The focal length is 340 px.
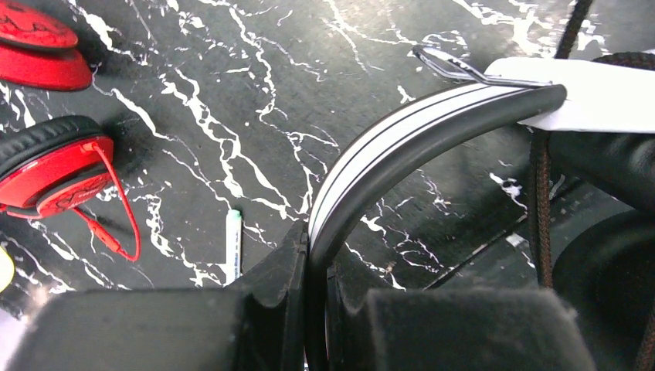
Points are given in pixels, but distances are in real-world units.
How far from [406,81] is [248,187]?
15.4cm

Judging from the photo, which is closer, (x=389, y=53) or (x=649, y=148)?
(x=649, y=148)

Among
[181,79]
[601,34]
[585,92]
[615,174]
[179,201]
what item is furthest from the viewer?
[179,201]

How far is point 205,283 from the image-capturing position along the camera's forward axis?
337mm

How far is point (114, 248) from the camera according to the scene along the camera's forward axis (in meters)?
0.321

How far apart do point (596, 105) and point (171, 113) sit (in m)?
0.278

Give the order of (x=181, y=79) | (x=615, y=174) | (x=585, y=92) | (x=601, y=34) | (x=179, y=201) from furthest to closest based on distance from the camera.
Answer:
(x=179, y=201)
(x=181, y=79)
(x=601, y=34)
(x=615, y=174)
(x=585, y=92)

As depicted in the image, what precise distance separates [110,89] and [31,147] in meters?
0.082

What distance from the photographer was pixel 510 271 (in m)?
0.276

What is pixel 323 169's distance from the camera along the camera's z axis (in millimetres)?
271

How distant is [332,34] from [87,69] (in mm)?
191

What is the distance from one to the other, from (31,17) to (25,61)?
0.039m

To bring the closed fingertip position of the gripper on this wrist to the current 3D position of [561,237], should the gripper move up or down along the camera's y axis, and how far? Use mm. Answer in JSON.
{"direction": "down", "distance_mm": 21}

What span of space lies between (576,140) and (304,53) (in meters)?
0.181

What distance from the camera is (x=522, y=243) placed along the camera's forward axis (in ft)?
0.873

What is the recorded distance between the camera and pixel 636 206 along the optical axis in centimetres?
10.7

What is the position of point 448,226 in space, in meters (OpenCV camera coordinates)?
(0.103, 0.031, 0.270)

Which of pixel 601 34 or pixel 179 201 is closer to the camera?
pixel 601 34

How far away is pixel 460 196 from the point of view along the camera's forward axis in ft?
0.851

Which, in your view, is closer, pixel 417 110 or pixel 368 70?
pixel 417 110

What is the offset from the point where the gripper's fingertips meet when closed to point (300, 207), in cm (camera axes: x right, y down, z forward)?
(-1.5, -0.2, 13.8)

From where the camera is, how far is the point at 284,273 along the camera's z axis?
0.284ft

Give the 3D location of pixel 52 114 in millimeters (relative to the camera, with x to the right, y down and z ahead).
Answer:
(-244, -67, 299)

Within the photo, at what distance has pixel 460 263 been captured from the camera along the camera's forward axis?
281mm

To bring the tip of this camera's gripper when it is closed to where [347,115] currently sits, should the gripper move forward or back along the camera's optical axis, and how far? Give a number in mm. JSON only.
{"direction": "forward", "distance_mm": 103}

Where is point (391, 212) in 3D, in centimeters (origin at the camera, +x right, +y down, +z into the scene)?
(5.8, 2.0, 27.5)

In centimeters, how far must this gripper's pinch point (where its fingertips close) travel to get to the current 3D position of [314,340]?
5.8
